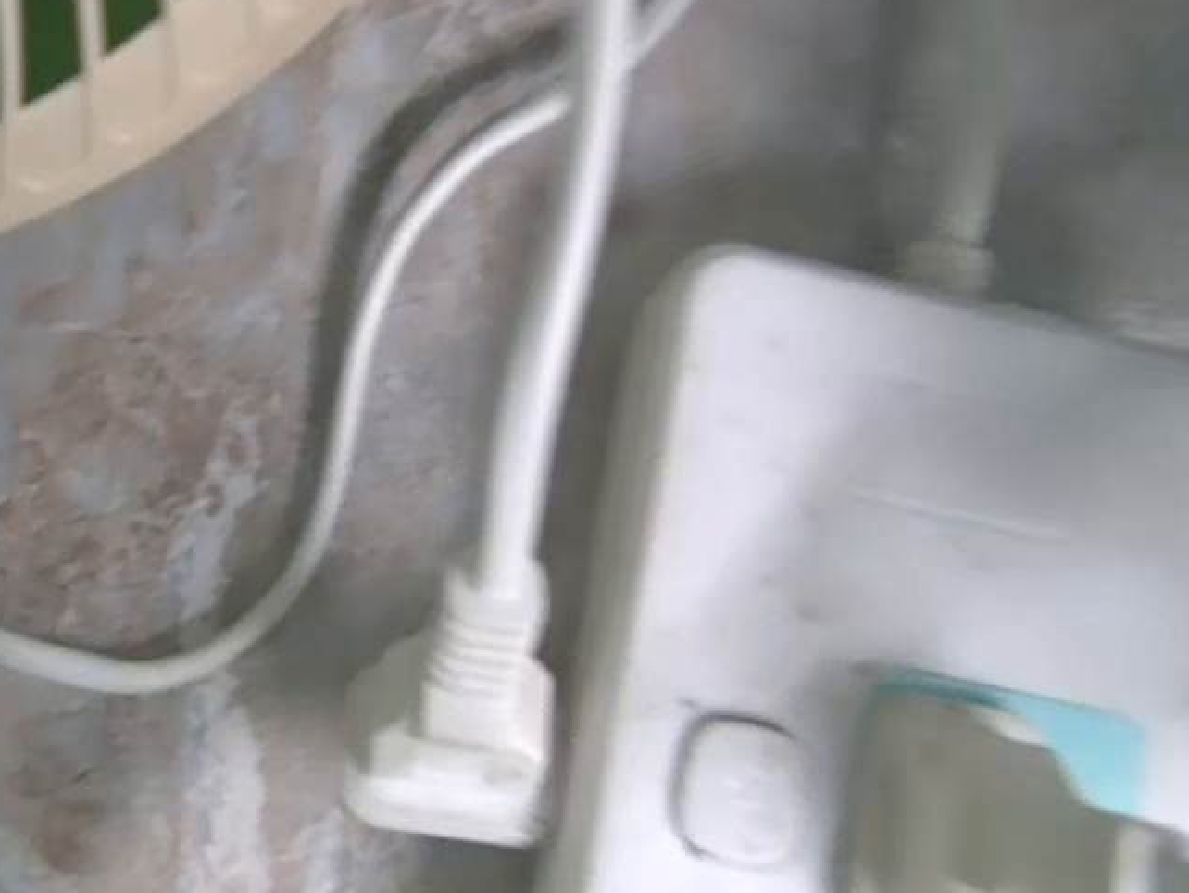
Does a 5.5cm opening suffice to grasp the white plug located at (x=454, y=710) across its width?
Options: Yes | No
Yes
What's the length of the vector from the white plug located at (x=454, y=710) to the power strip located at (x=936, y=493)?
Options: 28cm | 6cm | 13cm
6cm
